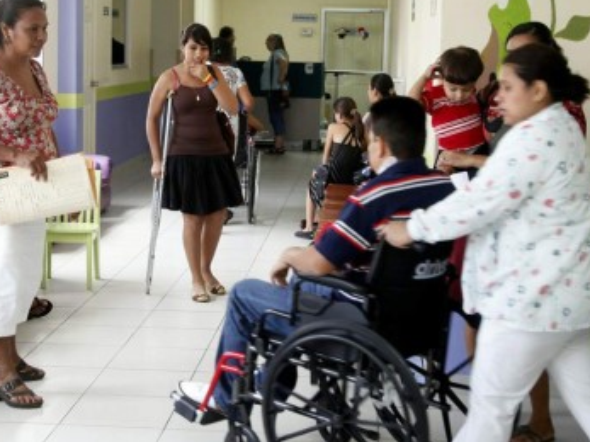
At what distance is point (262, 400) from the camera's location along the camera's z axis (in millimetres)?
3512

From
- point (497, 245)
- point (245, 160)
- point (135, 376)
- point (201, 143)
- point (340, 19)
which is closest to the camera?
point (497, 245)

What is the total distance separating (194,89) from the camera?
6327 mm

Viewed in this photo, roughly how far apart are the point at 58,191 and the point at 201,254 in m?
2.25

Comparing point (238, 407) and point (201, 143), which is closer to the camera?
point (238, 407)

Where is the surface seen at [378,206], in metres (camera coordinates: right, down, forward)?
(0.24, -0.04, 3.42)

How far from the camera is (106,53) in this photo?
12.4 m

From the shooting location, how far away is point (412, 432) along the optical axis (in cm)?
322

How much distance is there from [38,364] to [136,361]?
1.39ft

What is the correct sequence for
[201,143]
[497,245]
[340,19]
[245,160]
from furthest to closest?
[340,19], [245,160], [201,143], [497,245]

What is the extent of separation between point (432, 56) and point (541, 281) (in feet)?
7.60

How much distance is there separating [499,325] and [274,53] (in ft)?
40.3

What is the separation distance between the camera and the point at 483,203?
3.22m

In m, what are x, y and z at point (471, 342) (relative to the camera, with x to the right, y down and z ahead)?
(0.63, 0.43, 4.28)

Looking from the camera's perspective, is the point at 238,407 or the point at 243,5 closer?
the point at 238,407

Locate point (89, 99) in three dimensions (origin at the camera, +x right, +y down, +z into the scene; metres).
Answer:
(-2.01, -1.19, 11.63)

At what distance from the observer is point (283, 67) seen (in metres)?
15.3

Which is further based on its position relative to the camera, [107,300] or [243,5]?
[243,5]

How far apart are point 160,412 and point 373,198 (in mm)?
1509

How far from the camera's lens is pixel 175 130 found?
252 inches

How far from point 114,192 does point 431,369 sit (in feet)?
25.4

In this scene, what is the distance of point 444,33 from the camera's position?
4.78 metres

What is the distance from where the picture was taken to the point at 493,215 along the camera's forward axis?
3.22 meters
